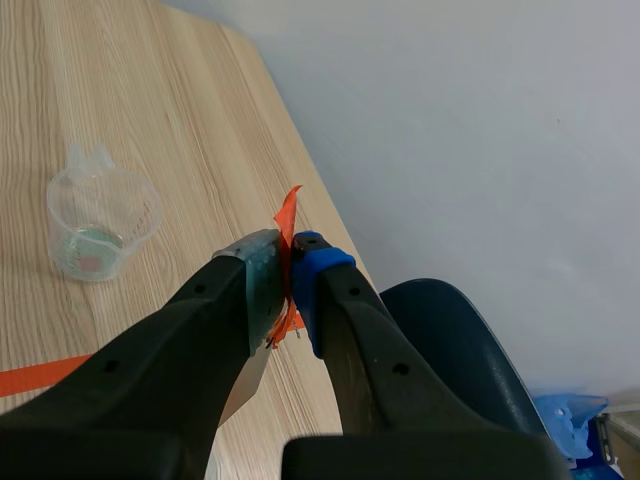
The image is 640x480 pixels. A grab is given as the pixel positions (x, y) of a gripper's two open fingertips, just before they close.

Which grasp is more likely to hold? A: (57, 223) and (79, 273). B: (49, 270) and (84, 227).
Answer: B

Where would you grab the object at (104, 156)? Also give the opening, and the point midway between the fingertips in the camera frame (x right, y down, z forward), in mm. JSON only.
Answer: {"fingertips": [[31, 202], [79, 214]], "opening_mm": 37, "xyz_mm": [-242, -26, 347]}

